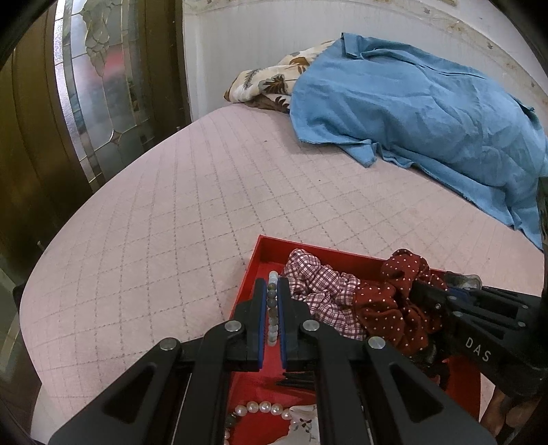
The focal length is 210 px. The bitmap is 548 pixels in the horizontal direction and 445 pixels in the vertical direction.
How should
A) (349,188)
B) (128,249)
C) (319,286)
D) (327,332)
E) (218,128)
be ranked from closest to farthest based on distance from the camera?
(327,332) → (319,286) → (128,249) → (349,188) → (218,128)

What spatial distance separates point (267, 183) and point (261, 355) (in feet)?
0.898

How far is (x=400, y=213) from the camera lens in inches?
11.21

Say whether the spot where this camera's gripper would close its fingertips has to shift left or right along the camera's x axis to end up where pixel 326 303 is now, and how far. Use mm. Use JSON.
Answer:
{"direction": "right", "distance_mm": 41}

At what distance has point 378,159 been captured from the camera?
1.346 ft

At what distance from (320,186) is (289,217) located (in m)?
0.089

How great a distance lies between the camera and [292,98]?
0.437 metres

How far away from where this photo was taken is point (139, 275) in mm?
193

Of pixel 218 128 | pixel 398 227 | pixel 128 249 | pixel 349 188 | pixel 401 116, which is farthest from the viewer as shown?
pixel 218 128

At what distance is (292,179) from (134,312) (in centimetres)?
28.4

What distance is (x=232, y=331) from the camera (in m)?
0.075

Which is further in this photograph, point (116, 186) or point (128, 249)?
point (116, 186)

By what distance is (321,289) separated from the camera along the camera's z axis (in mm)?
159

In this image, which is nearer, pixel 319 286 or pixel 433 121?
pixel 319 286

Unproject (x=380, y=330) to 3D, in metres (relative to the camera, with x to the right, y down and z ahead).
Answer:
(0.075, 0.070, 0.120)

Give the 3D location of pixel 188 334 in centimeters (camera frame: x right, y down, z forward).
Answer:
(-7.2, 9.0, 15.5)

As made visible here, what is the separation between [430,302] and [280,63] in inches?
30.01

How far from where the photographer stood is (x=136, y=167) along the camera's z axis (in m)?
0.368

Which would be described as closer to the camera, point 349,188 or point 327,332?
point 327,332

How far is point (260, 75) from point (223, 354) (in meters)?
0.699

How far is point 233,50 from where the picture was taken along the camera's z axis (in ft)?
2.164

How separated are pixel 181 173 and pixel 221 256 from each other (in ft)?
0.662

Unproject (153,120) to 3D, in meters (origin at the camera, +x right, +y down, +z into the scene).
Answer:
(-0.505, -0.464, 0.701)

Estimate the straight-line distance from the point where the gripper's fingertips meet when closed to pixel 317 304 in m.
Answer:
0.042

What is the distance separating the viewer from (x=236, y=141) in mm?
419

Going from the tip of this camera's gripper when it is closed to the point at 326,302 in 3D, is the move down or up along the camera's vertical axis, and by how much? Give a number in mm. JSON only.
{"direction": "down", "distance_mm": 20}

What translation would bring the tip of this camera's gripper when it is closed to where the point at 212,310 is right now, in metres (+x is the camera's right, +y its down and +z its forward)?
(-0.053, 0.038, 0.043)
